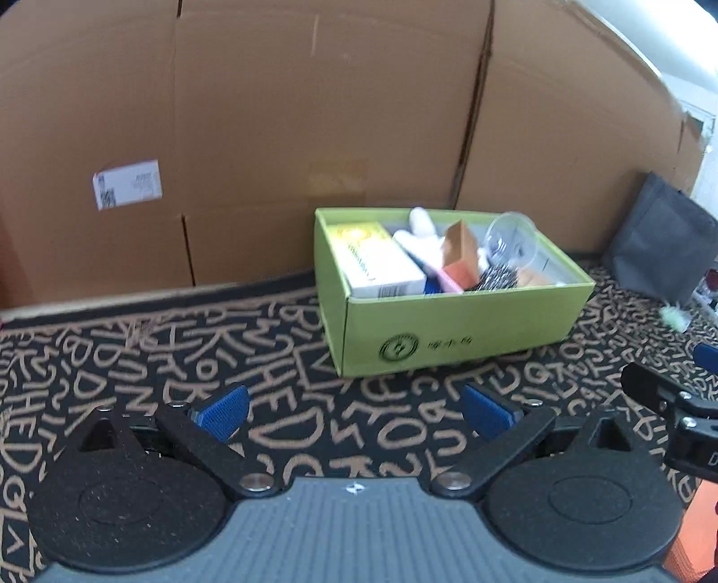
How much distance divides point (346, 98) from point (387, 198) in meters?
0.146

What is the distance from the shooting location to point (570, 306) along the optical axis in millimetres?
368

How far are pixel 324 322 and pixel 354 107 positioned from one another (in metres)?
0.259

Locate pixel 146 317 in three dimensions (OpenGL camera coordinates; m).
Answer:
(-0.272, -0.018, -0.365)

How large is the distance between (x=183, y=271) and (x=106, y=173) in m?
0.165

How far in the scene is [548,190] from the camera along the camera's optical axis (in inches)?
19.34

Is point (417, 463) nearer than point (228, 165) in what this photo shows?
Yes

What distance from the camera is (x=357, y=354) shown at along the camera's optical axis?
318mm

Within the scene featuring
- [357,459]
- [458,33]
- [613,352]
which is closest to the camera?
[357,459]

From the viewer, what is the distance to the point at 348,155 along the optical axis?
0.373m

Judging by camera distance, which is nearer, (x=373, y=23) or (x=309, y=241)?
(x=373, y=23)

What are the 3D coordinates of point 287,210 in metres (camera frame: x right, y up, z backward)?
(-0.085, 0.114, -0.390)

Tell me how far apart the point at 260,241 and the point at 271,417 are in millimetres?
221

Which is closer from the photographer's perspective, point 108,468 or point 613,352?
point 108,468

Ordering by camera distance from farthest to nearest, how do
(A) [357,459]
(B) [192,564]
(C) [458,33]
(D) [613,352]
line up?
(D) [613,352] → (C) [458,33] → (A) [357,459] → (B) [192,564]

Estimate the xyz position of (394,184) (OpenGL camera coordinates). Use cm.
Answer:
(4.9, 15.7, -41.6)

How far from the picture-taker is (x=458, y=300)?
303mm

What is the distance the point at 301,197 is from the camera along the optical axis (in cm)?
38.6

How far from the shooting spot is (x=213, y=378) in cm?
31.2

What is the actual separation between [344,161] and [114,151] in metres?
0.277

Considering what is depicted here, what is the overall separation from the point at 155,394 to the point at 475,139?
50.5 centimetres

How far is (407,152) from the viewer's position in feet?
1.293

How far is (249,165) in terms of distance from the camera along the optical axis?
34.0 centimetres
